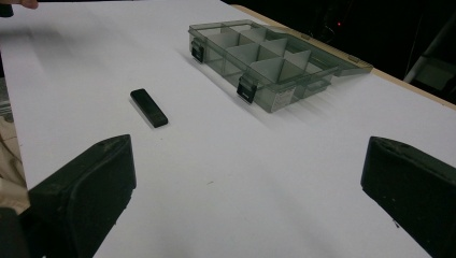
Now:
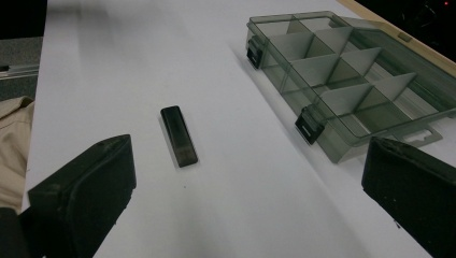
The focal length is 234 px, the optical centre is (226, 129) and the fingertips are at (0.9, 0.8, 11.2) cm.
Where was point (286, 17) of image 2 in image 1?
[218, 25]
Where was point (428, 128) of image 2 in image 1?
[322, 79]
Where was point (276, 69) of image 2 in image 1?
[217, 62]
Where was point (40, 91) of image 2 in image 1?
[12, 96]
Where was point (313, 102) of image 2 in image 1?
[245, 71]
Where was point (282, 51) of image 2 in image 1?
[218, 44]
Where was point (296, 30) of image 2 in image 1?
[226, 31]
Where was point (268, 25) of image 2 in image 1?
[205, 31]
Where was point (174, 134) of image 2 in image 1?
[145, 105]
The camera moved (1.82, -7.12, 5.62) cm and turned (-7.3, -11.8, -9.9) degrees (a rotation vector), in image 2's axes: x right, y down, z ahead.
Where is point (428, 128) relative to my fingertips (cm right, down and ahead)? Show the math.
Same point in image 1: (322, 79)
Lens distortion: small
With the camera's turn undone = (322, 79) rotated by (7.3, 11.8, 9.9) degrees = (401, 63)
Shift in y = 63 − 128 = -65 px
Pixels from centre = 63 − 129 = -66 px
Depth = (focal length × move down − pixels from centre × move ahead) ÷ shift = (234 × (-7.12) − (-66) × 5.62) ÷ (-65) = (-1666.08 − (-370.92)) ÷ (-65) = -1295.16 ÷ (-65) = 19.9 cm
Right of the camera = (x − centre x) × depth ÷ focal length = (428 − 226) × 19.9 ÷ 234 = 17.2 cm
Down from the camera = (y − centre y) × depth ÷ focal length = (128 − 129) × 19.9 ÷ 234 = -0.1 cm
From the fingertips = (right, down, depth) − fingertips = (17.2, -0.1, 19.9) − (0.9, 0.8, 11.2) = (16.3, -0.9, 8.7) cm
Between the fingers? no
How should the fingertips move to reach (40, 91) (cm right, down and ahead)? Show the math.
Same point in image 1: (12, 96)
Lens distortion: small
With the camera's turn undone = (12, 96) rotated by (7.3, 11.8, 9.9) degrees = (92, 43)
Shift in x = 92 − 40 = 52 px
Pixels from centre = 92 − 226 = -134 px
Depth = (focal length × move right − pixels from centre × move ahead) ÷ shift = (234 × 1.82 − (-134) × 5.62) ÷ 52 = (425.88 − (-753.08)) ÷ 52 = 1178.96 ÷ 52 = 22.7 cm
Right of the camera ≈ -18.3 cm
Down from the camera ≈ -3.7 cm
From the fingertips = (right, down, depth) − fingertips = (-18.3, -3.7, 22.7) − (0.9, 0.8, 11.2) = (-19.2, -4.5, 11.5) cm
Between the fingers? no
